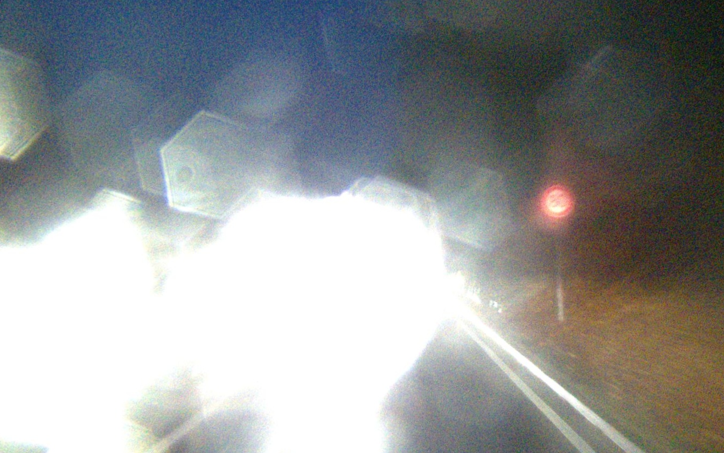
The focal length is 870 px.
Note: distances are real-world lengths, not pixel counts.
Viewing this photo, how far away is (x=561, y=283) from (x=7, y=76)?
140 ft

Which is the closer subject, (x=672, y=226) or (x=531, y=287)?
(x=672, y=226)

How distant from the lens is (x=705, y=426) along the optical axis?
7.20m

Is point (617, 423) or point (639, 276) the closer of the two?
point (617, 423)

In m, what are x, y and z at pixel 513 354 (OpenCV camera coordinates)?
(2.41, 1.92, 13.62)

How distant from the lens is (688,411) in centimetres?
788

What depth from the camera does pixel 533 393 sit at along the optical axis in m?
9.84

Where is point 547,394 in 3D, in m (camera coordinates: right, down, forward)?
(2.04, 1.76, 9.43)

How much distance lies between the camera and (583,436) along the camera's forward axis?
7380 millimetres

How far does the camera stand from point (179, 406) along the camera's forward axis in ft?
28.9

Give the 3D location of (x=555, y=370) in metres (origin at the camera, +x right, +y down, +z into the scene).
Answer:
(2.51, 1.78, 11.14)

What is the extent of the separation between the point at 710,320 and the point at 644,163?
11.9m

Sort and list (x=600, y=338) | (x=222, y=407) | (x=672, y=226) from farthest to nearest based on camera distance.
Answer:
(x=672, y=226) > (x=600, y=338) > (x=222, y=407)

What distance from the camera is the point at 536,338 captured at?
15.7 m

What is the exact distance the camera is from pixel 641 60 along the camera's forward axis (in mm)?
23360

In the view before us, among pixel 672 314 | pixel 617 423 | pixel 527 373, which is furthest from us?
pixel 672 314

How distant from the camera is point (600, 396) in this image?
8.84 meters

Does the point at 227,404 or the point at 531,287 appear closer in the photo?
the point at 227,404

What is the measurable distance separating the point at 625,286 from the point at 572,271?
14.4ft

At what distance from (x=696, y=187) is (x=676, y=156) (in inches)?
120

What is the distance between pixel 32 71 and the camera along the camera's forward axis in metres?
57.1

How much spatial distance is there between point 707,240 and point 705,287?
3095 millimetres

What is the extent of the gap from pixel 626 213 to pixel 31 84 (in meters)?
42.5
